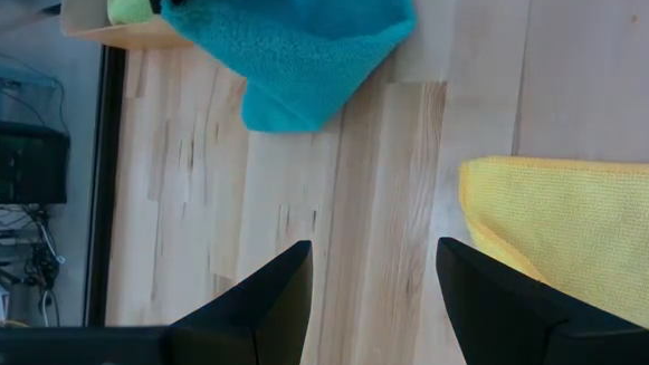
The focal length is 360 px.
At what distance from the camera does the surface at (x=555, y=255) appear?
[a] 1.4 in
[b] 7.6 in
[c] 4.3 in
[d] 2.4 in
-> [b] 7.6 in
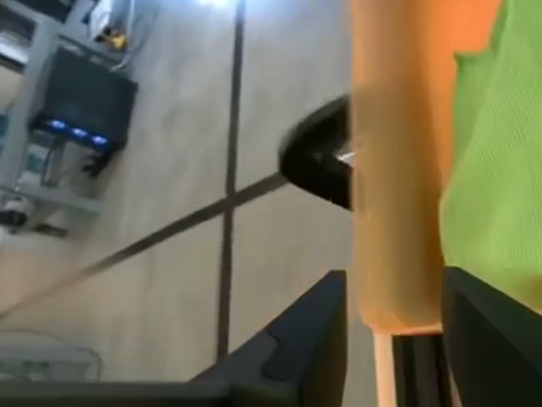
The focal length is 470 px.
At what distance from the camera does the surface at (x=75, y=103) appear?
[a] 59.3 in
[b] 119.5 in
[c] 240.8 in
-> [b] 119.5 in
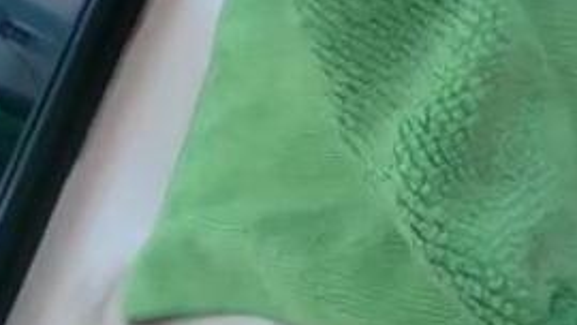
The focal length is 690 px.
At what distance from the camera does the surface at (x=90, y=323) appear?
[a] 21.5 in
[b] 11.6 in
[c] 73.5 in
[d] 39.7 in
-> [b] 11.6 in
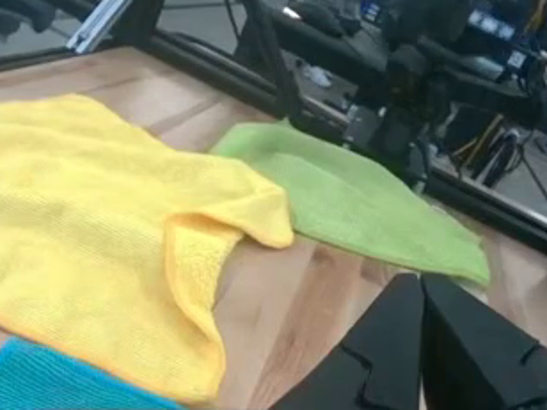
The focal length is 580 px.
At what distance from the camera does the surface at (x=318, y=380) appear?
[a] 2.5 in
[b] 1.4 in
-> [a] 2.5 in
